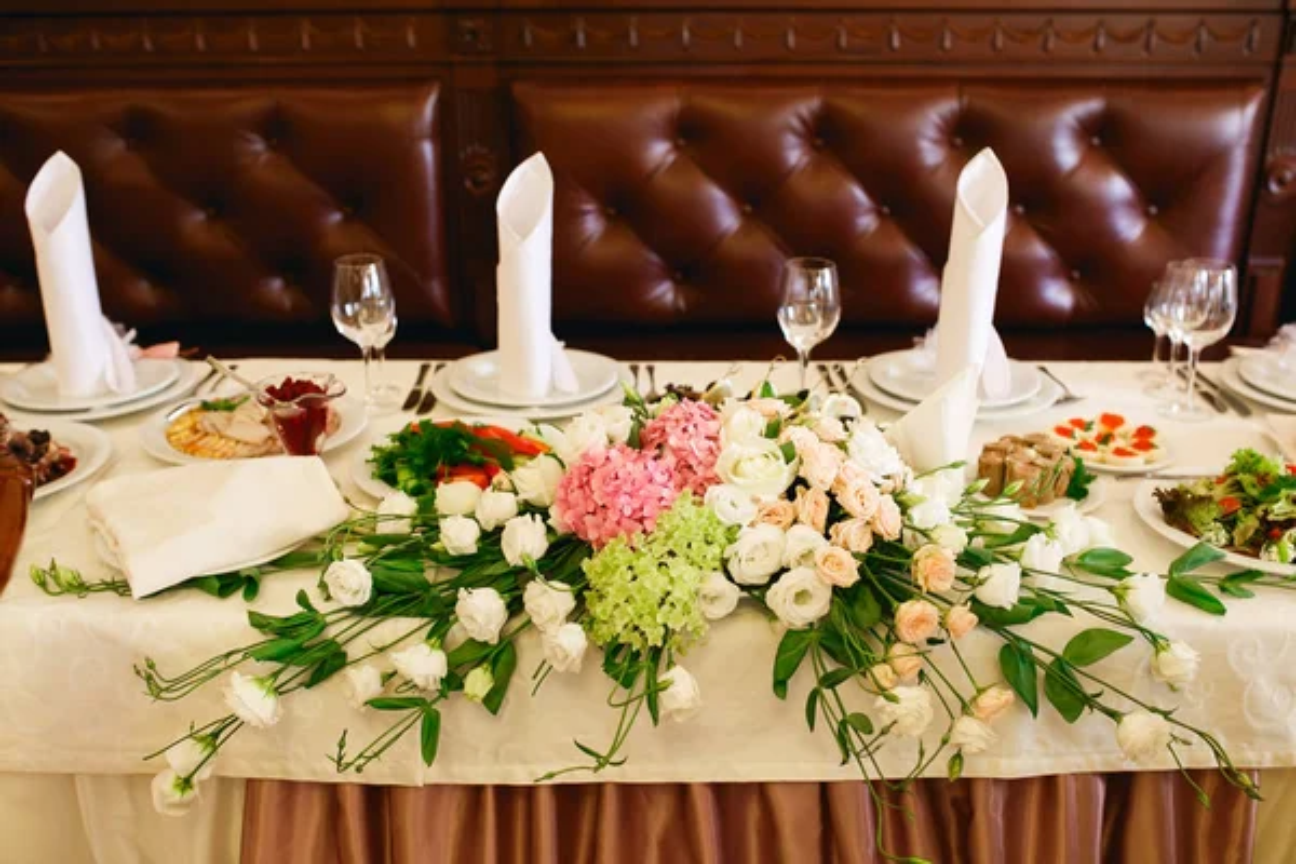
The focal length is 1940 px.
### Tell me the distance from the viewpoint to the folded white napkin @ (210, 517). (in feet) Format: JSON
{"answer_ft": 6.3}

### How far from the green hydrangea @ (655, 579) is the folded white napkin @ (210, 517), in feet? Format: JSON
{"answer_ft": 1.5}

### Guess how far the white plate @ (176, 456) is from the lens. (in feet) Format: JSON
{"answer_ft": 7.2}

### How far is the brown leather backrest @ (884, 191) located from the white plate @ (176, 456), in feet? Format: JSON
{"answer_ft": 5.1}

